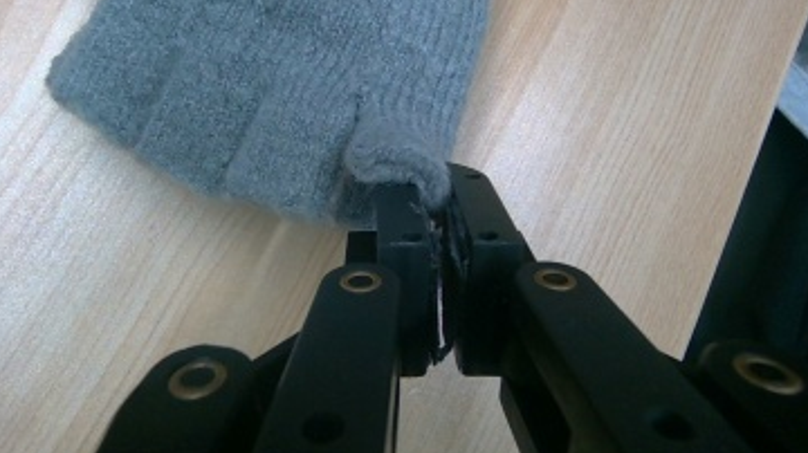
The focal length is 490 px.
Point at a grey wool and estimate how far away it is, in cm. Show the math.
Position in the image: (268, 63)
Opposite edges: (50, 85), (467, 85)
Apparent size = 467 - 50 = 417 px
Real size ≈ 10.5 cm
Distance = focal length · real size / apparent size = 490 · 10.5 / 417 = 12.3 cm
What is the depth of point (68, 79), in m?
0.120
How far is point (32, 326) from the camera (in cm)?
11.7
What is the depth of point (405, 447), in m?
0.131
